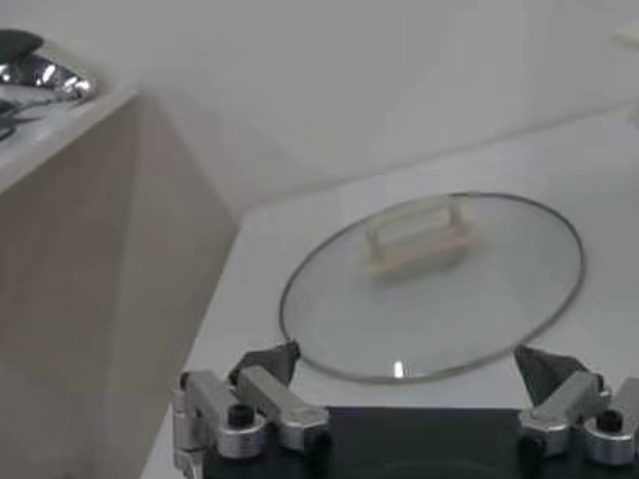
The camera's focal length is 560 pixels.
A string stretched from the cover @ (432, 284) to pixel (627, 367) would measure 182 millimeters.
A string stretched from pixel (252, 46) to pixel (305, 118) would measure 107 millimeters.
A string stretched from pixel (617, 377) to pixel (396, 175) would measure 426 millimeters.
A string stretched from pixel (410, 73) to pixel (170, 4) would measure 295 millimeters.
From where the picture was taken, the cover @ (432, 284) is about 490 millimeters away.
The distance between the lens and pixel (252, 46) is 684 millimeters.
